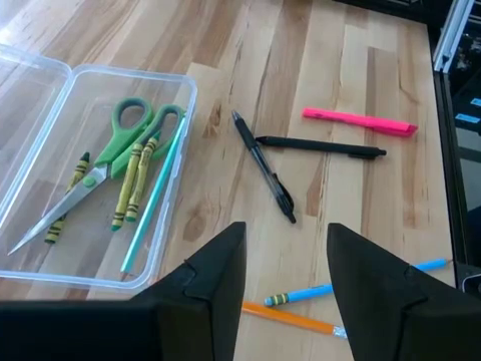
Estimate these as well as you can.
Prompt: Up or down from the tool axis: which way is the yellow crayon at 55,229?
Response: Down.

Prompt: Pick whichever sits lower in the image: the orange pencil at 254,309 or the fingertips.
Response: The orange pencil at 254,309.

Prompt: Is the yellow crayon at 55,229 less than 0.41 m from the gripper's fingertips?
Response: Yes.

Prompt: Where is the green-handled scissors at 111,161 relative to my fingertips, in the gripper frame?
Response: 0.152 m to the left, 0.029 m down, 0.195 m forward.

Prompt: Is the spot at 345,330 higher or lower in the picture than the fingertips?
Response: Lower.

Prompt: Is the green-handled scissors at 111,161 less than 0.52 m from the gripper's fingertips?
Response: Yes.

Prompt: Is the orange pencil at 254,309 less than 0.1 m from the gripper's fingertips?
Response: No.

